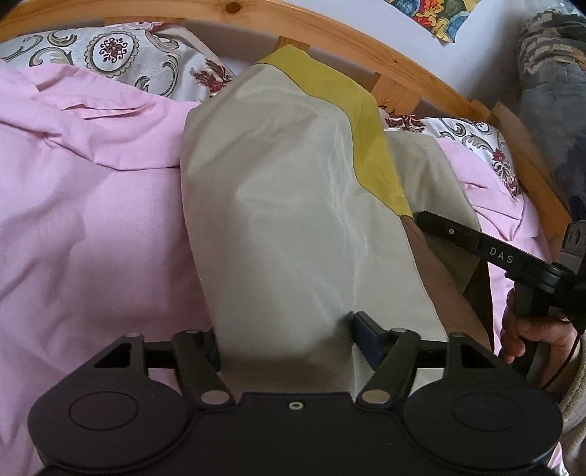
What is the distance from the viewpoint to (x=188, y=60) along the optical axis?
26.2 cm

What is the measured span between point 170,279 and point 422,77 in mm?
531

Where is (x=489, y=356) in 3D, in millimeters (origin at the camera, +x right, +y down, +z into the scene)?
(65, 35, 70)

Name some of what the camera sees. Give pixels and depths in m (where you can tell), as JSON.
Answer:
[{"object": "mustard-yellow panel", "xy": [369, 146]}, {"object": "large pale grey-green garment", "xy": [286, 220]}, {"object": "wooden bed rail", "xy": [366, 47], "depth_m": 0.340}, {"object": "pink sheet", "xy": [91, 220], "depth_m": 0.163}]

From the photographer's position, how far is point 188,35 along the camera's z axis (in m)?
0.258

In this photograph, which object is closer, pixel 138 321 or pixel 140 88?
pixel 138 321

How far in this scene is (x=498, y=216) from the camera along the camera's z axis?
1.216ft

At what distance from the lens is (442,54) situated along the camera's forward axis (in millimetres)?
422

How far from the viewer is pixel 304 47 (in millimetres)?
323

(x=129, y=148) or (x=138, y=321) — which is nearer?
(x=138, y=321)

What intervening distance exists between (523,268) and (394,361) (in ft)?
0.545

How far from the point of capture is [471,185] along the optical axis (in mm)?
381

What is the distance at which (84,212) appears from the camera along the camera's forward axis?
0.516 feet

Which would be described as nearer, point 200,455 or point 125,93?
point 200,455

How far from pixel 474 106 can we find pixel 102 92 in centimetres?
73.6

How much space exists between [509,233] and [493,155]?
0.157 metres

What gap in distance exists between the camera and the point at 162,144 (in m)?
0.228

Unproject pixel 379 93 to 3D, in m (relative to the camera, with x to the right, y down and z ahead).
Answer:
(0.153, -0.289, 0.424)
